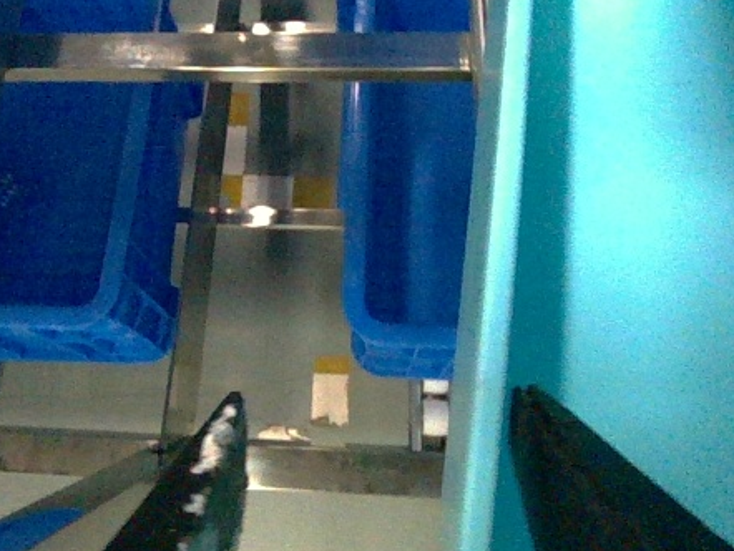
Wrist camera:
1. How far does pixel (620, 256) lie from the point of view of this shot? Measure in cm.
19.0 cm
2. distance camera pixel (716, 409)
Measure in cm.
18.0 cm
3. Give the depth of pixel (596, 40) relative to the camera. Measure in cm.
20.8 cm
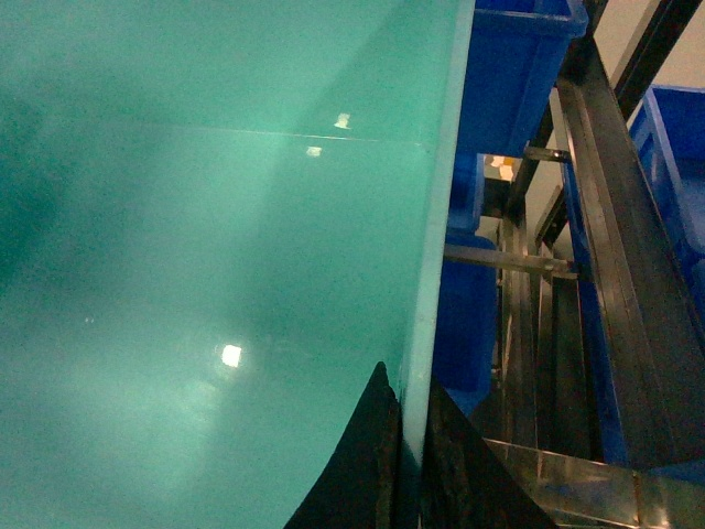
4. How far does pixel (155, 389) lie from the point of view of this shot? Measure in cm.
18.3 cm
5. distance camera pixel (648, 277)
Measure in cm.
40.7 cm
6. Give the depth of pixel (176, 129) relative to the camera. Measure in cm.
22.6 cm
